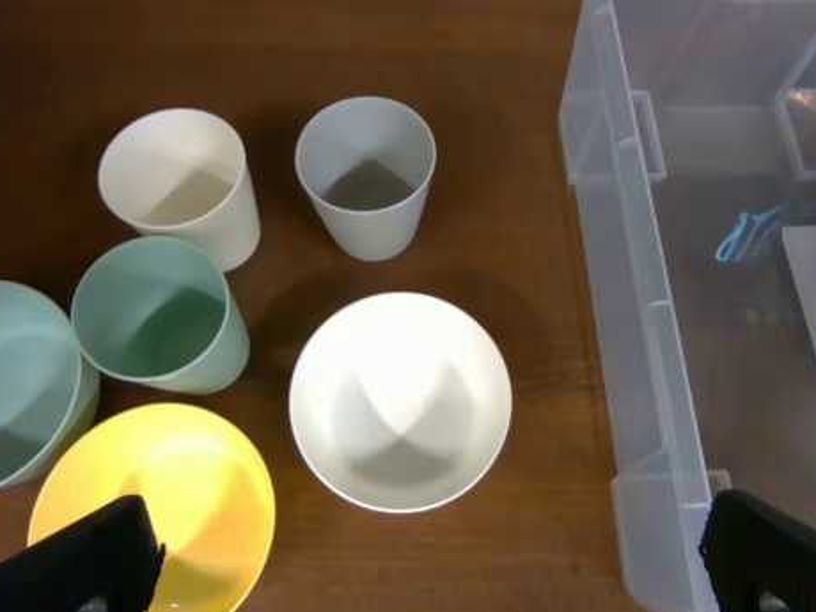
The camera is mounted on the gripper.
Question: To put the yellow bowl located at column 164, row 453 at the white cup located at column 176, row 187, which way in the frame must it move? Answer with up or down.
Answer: up

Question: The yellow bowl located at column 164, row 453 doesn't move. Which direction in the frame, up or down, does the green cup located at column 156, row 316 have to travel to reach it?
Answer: down

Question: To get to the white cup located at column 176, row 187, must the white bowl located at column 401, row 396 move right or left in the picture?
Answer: left

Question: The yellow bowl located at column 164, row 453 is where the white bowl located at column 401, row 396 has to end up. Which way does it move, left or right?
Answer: left

